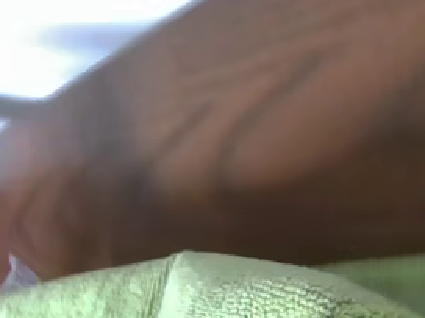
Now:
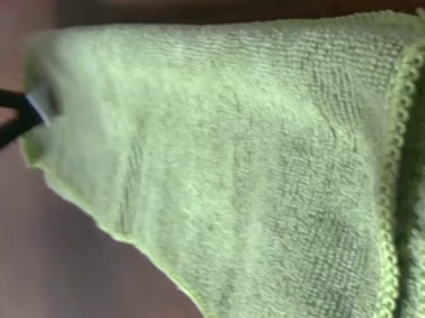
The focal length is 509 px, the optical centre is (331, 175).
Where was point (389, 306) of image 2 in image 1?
out of view
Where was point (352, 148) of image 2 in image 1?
out of view
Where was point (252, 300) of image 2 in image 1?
out of view
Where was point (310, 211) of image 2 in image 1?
out of view
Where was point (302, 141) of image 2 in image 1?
out of view
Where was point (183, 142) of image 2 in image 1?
out of view
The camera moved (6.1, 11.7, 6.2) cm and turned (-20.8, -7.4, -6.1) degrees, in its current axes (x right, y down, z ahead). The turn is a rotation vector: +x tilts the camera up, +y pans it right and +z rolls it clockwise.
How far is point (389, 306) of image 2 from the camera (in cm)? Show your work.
Match in image 1: out of view, so can't triangulate
Depth ≈ 11.2 cm
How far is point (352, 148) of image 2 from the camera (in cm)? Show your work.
Match in image 1: out of view, so can't triangulate
Depth ≈ 11.9 cm
